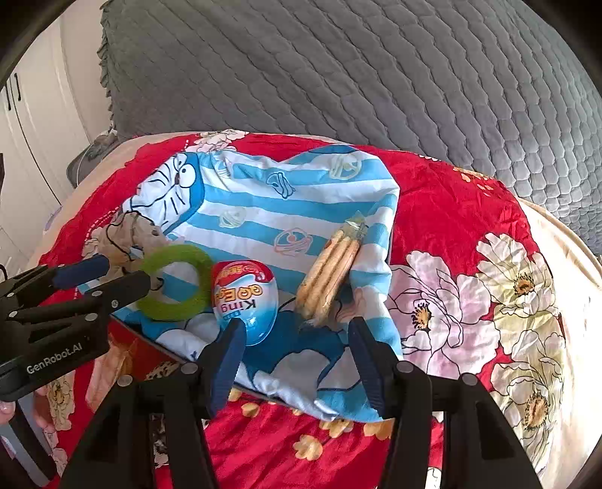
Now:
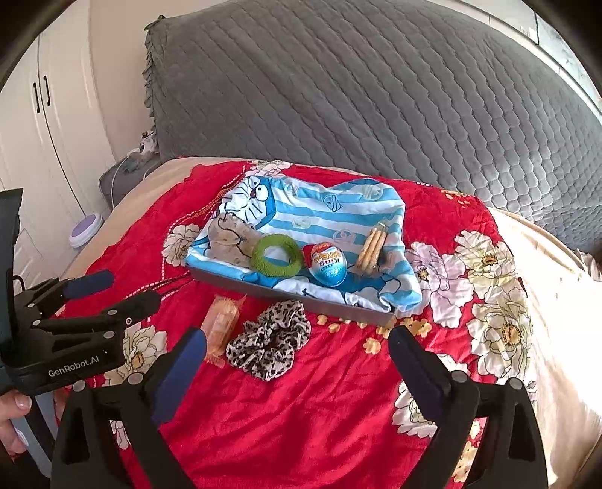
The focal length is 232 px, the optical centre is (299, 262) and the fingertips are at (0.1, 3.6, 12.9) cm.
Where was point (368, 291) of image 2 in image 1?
[309, 358]
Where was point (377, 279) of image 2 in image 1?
[331, 337]
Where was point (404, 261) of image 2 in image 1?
[381, 314]
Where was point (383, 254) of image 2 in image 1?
[350, 287]
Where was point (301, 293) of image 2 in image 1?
[190, 359]
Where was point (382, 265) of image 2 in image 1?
[345, 305]
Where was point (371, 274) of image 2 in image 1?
[323, 321]
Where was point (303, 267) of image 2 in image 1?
[209, 303]
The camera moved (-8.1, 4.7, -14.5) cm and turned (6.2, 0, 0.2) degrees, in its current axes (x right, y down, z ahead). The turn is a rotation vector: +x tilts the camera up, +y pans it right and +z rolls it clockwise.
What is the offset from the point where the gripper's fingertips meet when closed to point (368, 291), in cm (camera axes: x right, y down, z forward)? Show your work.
In image 1: (309, 358)
Lens distortion: small
Corrected for the turn = (309, 358) rotated by (-6.2, 0, -0.2) degrees = (310, 389)
Parallax in y = 389 - 291 = 98 px
Pixels from centre = 389 - 262 = 127 px
Depth = (focal length * move down - pixels from centre * move ahead) / parallax = (232 * 4.7 - 127 * (-14.5)) / 98 = (1090.4 - (-1841.5)) / 98 = 2931.9 / 98 = 29.9 cm
Right of the camera ≈ 9.2 cm
Down from the camera ≈ 3.8 cm
Offset = (right, down, depth) - fingertips = (9.2, 3.8, 29.9) - (0.1, 3.6, 12.9) = (9.1, 0.2, 17.0) cm
Is that point where the fingertips would close? no
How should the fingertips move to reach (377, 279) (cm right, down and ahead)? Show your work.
In image 1: (331, 337)
Lens distortion: small
Corrected for the turn = (331, 337) rotated by (-6.2, 0, -0.2) degrees = (333, 366)
Parallax in y = 366 - 279 = 87 px
Pixels from centre = 366 - 262 = 104 px
Depth = (focal length * move down - pixels from centre * move ahead) / parallax = (232 * 4.7 - 104 * (-14.5)) / 87 = (1090.4 - (-1508)) / 87 = 2598.4 / 87 = 29.9 cm
Right of the camera ≈ 10.6 cm
Down from the camera ≈ 2.3 cm
Offset = (right, down, depth) - fingertips = (10.6, 2.3, 29.9) - (0.1, 3.6, 12.9) = (10.5, -1.3, 17.0) cm
Is that point where the fingertips would close? no
